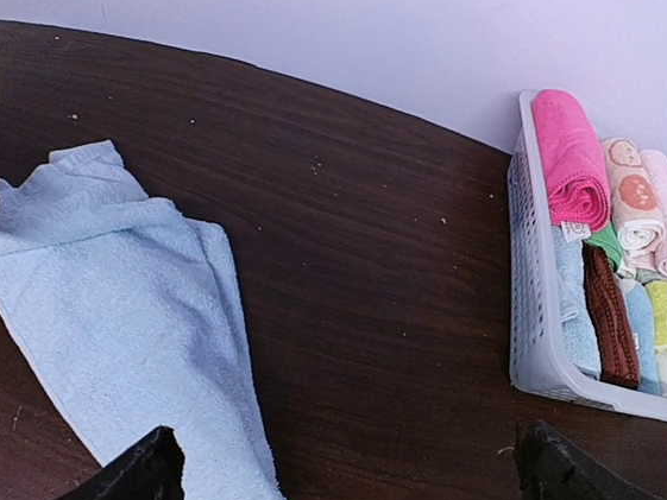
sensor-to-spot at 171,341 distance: 226 millimeters
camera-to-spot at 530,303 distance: 289 millimeters
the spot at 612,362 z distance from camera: 249 millimeters
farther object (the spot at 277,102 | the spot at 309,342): the spot at 277,102
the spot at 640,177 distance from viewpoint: 339 millimeters
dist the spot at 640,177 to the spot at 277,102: 415 millimeters
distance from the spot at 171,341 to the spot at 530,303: 260 millimeters
